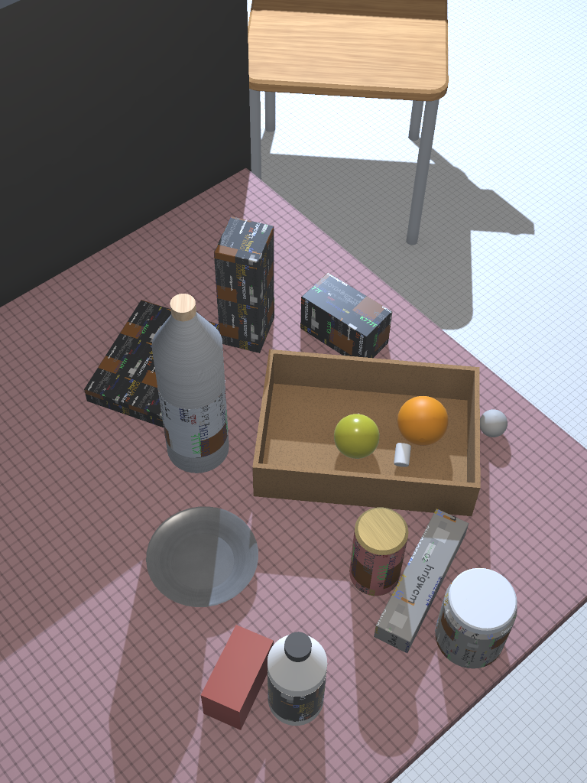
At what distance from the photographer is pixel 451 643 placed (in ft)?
4.245

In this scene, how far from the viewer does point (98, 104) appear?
153.5 cm

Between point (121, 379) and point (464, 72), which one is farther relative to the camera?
point (464, 72)

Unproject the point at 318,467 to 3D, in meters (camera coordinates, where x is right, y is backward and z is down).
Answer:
(0.035, -1.496, 0.107)

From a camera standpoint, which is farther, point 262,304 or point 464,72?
point 464,72

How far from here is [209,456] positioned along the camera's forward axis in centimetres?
146.4

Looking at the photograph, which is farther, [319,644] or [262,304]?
[262,304]

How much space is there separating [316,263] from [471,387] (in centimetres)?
35.5

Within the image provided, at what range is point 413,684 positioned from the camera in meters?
1.315

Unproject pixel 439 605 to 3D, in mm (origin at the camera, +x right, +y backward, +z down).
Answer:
(188, -1378, 277)

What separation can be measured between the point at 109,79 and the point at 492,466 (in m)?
0.772

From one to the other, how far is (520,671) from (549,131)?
59.93 inches

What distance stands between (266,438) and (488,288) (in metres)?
1.149

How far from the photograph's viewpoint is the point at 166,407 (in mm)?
1387

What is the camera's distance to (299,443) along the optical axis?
4.986 feet

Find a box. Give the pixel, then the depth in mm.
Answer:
(245,283), 1498 mm

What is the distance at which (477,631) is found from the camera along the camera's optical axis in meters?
1.244

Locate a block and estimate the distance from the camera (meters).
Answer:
(237, 677), 1.253 meters

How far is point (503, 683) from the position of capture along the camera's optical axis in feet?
6.381
